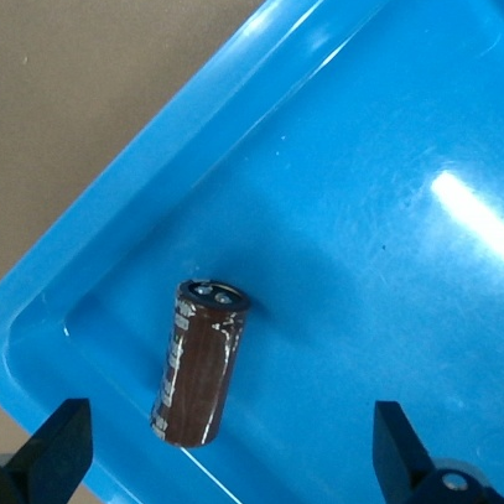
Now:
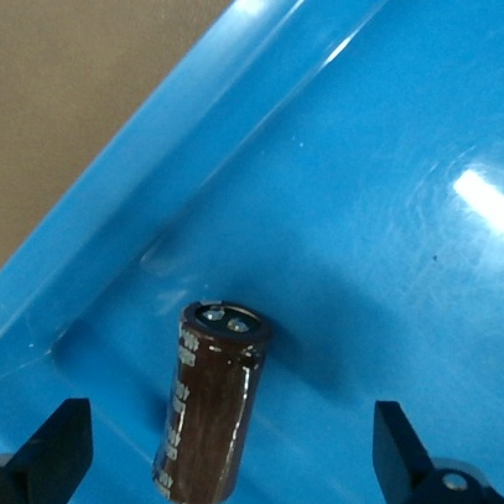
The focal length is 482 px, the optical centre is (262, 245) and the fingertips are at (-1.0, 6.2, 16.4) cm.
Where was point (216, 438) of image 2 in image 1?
[204, 389]
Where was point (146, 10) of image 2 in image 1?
[153, 39]
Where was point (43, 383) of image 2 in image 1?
[58, 346]
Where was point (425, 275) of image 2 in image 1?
[375, 261]
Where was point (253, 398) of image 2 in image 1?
[235, 356]
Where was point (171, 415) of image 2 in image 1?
[167, 369]
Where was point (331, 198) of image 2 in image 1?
[300, 197]
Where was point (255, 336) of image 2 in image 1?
[237, 306]
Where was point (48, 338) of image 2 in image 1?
[64, 308]
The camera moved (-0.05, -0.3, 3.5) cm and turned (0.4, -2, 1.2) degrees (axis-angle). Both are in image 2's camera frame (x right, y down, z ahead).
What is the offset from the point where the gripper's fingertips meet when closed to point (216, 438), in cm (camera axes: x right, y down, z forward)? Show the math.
Same point in image 1: (204, 389)
Lens distortion: small
Without the rotation = (204, 389) rotated by (-0.4, 2, -1.2) degrees = (224, 393)
Disparity in y = 393 - 438 = -45 px
Pixels from centre = 393 - 245 = 148 px
Depth = (focal length · move down - pixels from centre · move ahead) / disparity = (482 · (-0.3) - 148 · 3.5) / (-45) = (-144.6 - 518) / (-45) = -662.6 / (-45) = 14.7 cm
Right of the camera = (x - centre x) · depth / focal length = (216 - 262) · 14.7 / 482 = -1.4 cm
Down from the camera = (y - centre y) · depth / focal length = (438 - 245) · 14.7 / 482 = 5.9 cm
From the fingertips = (right, down, depth) - fingertips = (-1.4, 5.9, 14.7) - (-1.0, 6.2, 16.4) = (-0.4, -0.3, -1.7) cm
Would the fingertips close on that exact spot? yes
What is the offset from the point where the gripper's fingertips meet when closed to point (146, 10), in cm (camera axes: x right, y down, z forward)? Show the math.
Same point in image 1: (153, 39)
Lens distortion: small
Without the rotation = (153, 39) rotated by (-0.4, 2, -1.2) degrees = (167, 47)
Disparity in y = 47 - 10 = 37 px
Pixels from centre = 47 - 245 = -198 px
Depth = (focal length · move down - pixels from centre · move ahead) / disparity = (482 · (-0.3) - (-198) · 3.5) / 37 = (-144.6 - (-693)) / 37 = 548.4 / 37 = 14.8 cm
Right of the camera = (x - centre x) · depth / focal length = (146 - 262) · 14.8 / 482 = -3.6 cm
Down from the camera = (y - centre y) · depth / focal length = (10 - 245) · 14.8 / 482 = -7.2 cm
From the fingertips = (right, down, depth) - fingertips = (-3.6, -7.2, 14.8) - (-1.0, 6.2, 16.4) = (-2.6, -13.4, -1.6) cm
Would the fingertips close on that exact spot? no
